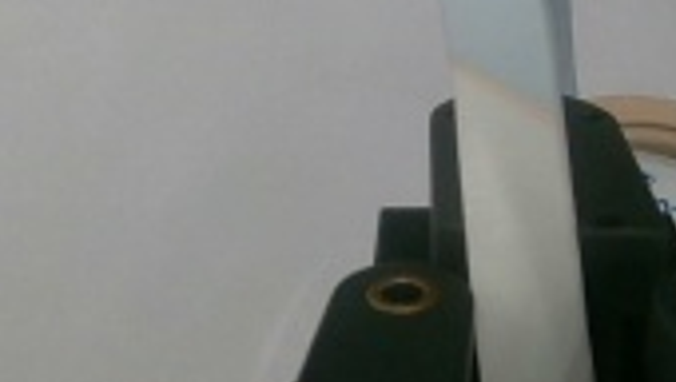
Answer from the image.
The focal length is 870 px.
### Okay, how far behind the spot at pixel (320, 376) does the spot at pixel (598, 196) sit? Roughly is fine. Answer in a sentence.
Measured from the camera, the spot at pixel (598, 196) sits behind the spot at pixel (320, 376) by 2 centimeters.

### Okay, how far behind the light blue wipe at (510, 109) does the spot at pixel (256, 268) sit? Roughly is fine. Answer in a sentence.
Measured from the camera, the spot at pixel (256, 268) sits behind the light blue wipe at (510, 109) by 15 centimeters.

### Okay, how far behind the spot at pixel (363, 320) does the spot at pixel (423, 21) sit? Roughly is fine. Answer in a sentence.
Measured from the camera, the spot at pixel (423, 21) sits behind the spot at pixel (363, 320) by 19 centimeters.

### Distance between the spot at pixel (363, 320) and the light blue wipe at (510, 109) please
Roughly is fine. Answer in a sentence.
The direct distance between the spot at pixel (363, 320) and the light blue wipe at (510, 109) works out to 3 centimeters.

### Between the spot at pixel (514, 280) and the spot at pixel (423, 21), how far is it? Roughly is fine. Reply in plain English.
Straight-line distance, the spot at pixel (423, 21) to the spot at pixel (514, 280): 20 centimeters.

